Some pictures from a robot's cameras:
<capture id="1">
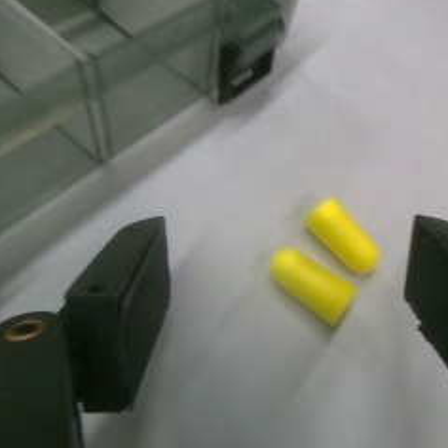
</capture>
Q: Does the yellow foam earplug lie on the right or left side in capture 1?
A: Right
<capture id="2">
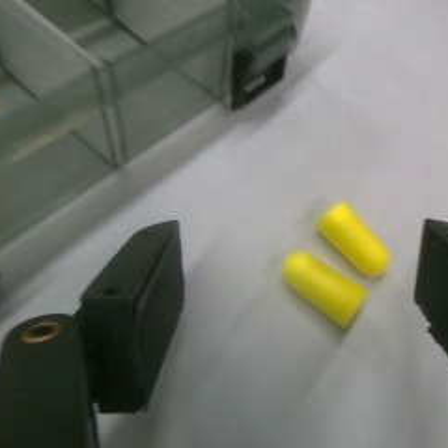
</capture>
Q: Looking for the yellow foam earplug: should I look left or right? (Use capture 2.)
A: Right
